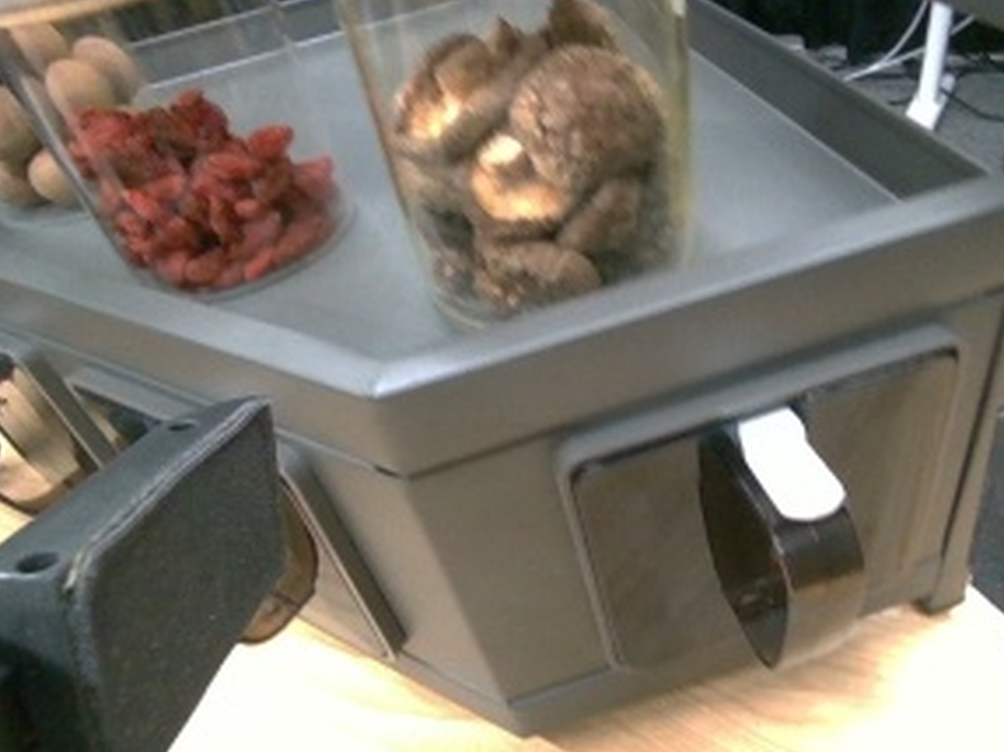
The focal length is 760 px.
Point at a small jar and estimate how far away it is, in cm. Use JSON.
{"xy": [519, 50], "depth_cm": 12.5}
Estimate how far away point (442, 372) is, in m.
0.126
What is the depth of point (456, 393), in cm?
12.8
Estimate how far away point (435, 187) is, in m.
0.145
